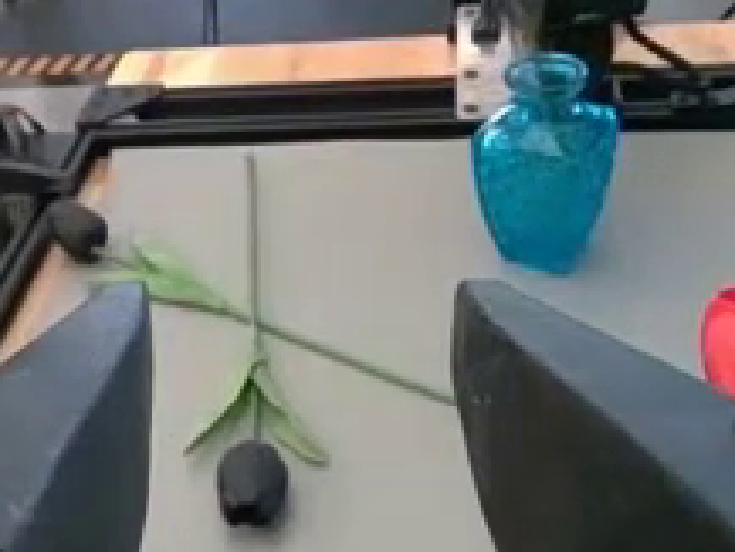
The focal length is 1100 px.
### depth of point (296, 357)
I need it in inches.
Looks like 25.3 inches.

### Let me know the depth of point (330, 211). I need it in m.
That's 0.750 metres.

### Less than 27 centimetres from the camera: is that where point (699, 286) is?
No.

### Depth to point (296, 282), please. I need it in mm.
694 millimetres or so.

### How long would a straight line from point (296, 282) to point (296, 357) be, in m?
Around 0.066 metres, point to point.

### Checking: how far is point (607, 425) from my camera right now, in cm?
It's about 7.8 centimetres away.

